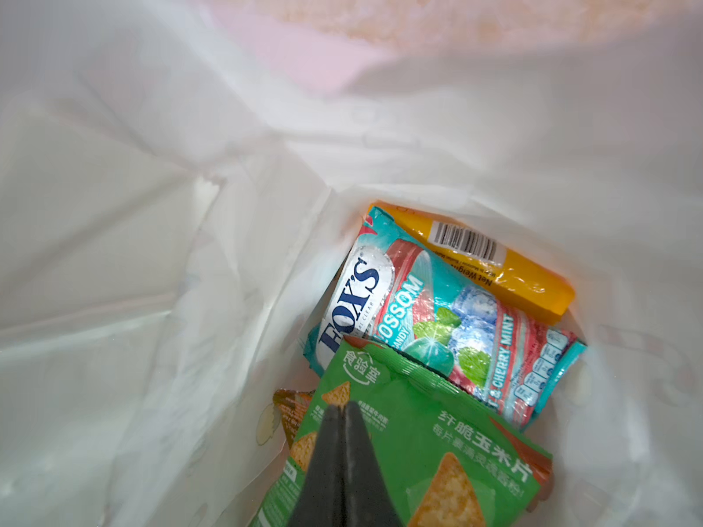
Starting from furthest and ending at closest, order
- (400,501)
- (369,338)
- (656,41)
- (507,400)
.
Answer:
1. (656,41)
2. (369,338)
3. (507,400)
4. (400,501)

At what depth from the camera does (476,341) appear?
6.77 inches

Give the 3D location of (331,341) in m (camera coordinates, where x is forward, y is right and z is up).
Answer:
(0.218, -0.015, -0.053)

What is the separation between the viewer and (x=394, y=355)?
0.192 m

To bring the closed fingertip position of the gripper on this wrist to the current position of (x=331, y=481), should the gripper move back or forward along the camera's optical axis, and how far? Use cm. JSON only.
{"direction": "back", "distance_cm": 3.1}

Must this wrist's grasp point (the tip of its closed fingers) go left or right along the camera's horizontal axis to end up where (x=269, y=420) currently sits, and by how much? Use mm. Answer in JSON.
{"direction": "left", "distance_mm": 54}

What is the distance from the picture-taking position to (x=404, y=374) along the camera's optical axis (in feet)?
0.620

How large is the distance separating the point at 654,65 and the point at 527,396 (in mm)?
282

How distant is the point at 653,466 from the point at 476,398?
7.1 cm

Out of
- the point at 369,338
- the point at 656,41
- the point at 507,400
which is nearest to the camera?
the point at 507,400

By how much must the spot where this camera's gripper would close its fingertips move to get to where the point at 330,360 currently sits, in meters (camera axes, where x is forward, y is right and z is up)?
(0.122, -0.012, -0.019)

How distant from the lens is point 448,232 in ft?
0.624

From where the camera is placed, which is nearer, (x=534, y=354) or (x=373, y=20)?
(x=534, y=354)

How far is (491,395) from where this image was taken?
174 mm

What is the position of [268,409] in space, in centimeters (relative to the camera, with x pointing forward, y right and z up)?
(20.8, -5.8, -9.4)

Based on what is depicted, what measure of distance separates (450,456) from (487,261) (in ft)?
0.338

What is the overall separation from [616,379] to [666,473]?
1.34 inches

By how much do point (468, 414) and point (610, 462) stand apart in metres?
0.058

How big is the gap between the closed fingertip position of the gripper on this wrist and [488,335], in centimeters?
11.0

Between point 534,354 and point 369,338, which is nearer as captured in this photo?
point 534,354

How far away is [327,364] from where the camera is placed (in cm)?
22.0

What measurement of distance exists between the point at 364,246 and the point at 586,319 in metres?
0.124

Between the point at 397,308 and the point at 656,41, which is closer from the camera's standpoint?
the point at 397,308

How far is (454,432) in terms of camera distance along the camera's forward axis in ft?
0.535

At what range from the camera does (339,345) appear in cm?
21.4

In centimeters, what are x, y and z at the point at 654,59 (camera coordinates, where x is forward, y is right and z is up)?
(24.7, 25.2, 15.9)

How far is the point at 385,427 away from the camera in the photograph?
0.573ft
